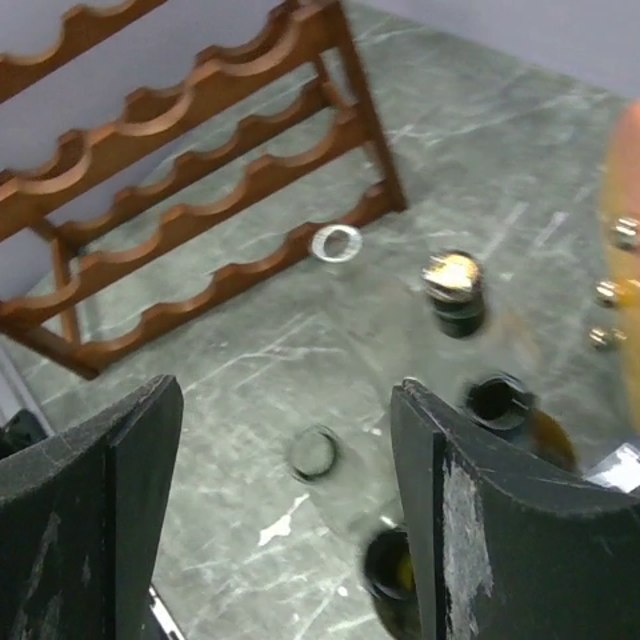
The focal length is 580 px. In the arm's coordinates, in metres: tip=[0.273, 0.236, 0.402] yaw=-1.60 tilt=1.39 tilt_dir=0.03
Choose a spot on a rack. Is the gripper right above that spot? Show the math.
Rack: pixel (307, 30)
Spot straight below the gripper: (456, 564)
Error right in the image ≈ -0.041 m
Error up in the image ≈ 0.358 m
Image right, in the arm's axes = (cos(yaw), sin(yaw)) = (cos(-1.60), sin(-1.60)) = (-0.029, -1.000)
Image up, in the arm's axes = (-sin(yaw), cos(yaw)) = (1.000, -0.029)
Move = error right * image right + error up * image up = -0.041 * (-0.029, -1.000) + 0.358 * (1.000, -0.029) = (0.359, 0.031) m
Target = tip + move = (0.273, 0.236) + (0.359, 0.031) = (0.632, 0.267) m
Length of the move = sqrt(0.359^2 + 0.031^2) = 0.360 m
Lined up (within 0.02 m)? 0.360 >= 0.02, so no
